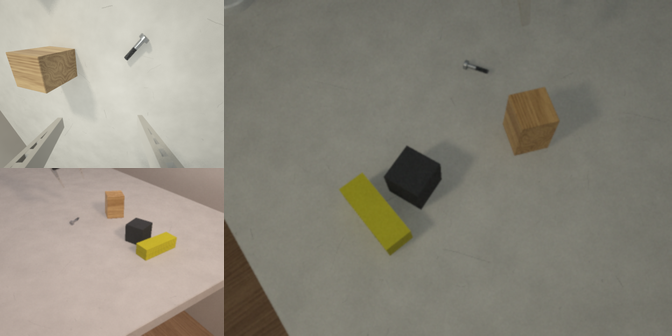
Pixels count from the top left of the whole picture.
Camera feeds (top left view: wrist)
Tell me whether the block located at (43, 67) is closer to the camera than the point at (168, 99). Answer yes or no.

Yes.

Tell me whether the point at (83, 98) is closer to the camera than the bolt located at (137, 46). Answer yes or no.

No.

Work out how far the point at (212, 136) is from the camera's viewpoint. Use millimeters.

195 millimeters.

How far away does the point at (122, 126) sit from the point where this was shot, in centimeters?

25.0 centimeters.

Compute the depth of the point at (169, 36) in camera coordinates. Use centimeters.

16.1 centimeters.

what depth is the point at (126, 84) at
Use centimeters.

20.9 centimeters.

